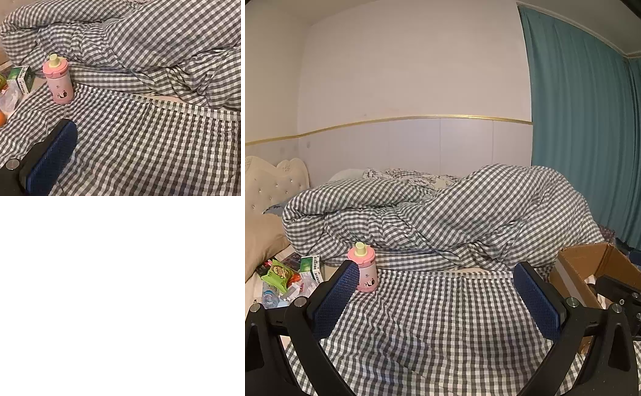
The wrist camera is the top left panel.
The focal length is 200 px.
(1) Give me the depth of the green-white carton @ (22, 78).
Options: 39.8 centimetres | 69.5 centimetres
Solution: 69.5 centimetres
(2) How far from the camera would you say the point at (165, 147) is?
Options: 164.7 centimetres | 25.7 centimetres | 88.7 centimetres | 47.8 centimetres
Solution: 47.8 centimetres
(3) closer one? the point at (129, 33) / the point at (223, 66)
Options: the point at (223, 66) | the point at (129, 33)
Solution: the point at (223, 66)
